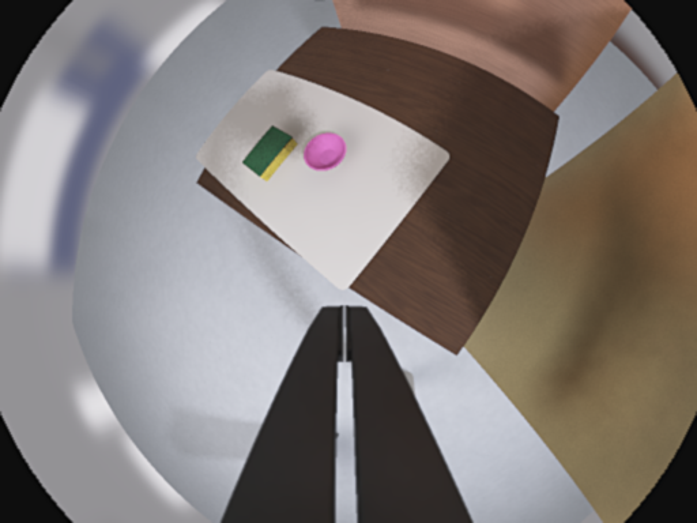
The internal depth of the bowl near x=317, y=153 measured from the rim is 0.024 m.
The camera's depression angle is 78°.
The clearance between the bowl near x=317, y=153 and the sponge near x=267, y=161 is 0.036 m.
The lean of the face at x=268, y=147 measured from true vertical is 90°.
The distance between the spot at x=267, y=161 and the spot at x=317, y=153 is 0.100 m.
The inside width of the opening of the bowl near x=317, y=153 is 0.075 m.
